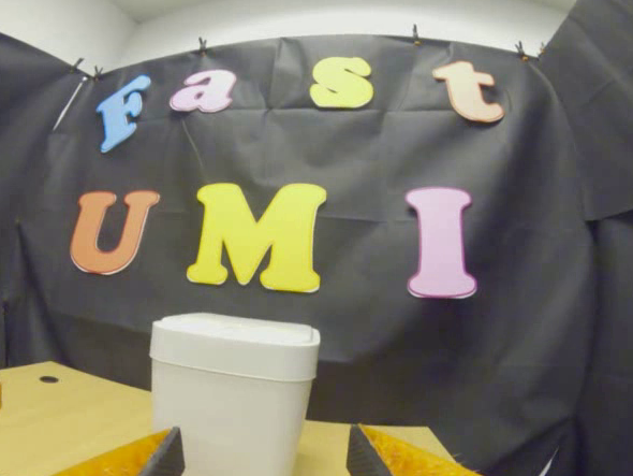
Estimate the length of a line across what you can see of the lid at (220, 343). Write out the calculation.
True size ≈ 18.7 cm
Edge pixels: (151, 335), (317, 355)
Size in the image = √((317 - 151)² + (355 - 335)²) = 167 px
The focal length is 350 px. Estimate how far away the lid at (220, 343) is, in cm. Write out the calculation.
Distance from the camera = focal length · true size / size in the image = 350 · 18.7 / 167 = 39.2 cm
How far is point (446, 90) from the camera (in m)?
0.747
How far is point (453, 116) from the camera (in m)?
0.732
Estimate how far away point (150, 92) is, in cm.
100.4
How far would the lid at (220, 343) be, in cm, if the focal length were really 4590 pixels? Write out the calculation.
Distance from the camera = focal length · true size / size in the image = 4590 · 18.7 / 167 = 514.0 cm
